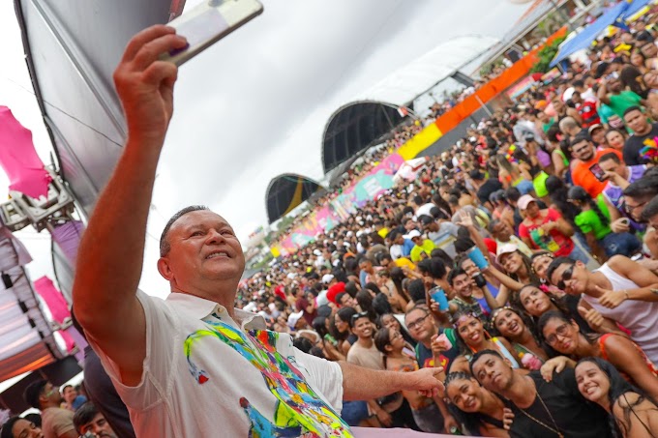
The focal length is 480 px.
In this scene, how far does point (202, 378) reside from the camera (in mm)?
1111

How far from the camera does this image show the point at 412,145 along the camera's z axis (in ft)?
70.7

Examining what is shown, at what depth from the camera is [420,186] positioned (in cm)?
1549

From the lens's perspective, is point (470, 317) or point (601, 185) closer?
point (470, 317)

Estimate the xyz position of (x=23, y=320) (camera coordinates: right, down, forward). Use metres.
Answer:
(-5.13, 1.71, 8.14)

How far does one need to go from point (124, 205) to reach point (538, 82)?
19.3 meters

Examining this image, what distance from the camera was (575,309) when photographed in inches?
128

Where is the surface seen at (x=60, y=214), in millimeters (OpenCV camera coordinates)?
(-3078, -55, 5551)

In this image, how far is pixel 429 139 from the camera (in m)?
21.4

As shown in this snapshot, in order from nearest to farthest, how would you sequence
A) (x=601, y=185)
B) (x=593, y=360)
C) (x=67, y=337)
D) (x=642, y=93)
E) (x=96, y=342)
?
(x=96, y=342) < (x=593, y=360) < (x=601, y=185) < (x=642, y=93) < (x=67, y=337)

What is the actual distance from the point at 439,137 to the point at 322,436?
832 inches

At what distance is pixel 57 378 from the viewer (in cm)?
1404

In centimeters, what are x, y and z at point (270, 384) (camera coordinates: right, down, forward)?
(-15, 42, 122)

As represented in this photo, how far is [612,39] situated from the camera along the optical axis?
13195 mm

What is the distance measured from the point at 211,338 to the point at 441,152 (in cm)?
2074

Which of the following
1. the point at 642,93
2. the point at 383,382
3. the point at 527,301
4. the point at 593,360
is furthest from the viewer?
the point at 642,93

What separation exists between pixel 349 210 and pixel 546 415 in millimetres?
21789

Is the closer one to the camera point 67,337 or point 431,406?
point 431,406

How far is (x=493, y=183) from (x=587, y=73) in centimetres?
504

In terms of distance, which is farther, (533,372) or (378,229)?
(378,229)

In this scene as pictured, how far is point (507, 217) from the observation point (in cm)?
608

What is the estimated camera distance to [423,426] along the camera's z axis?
360 centimetres

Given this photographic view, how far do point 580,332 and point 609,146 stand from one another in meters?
3.52
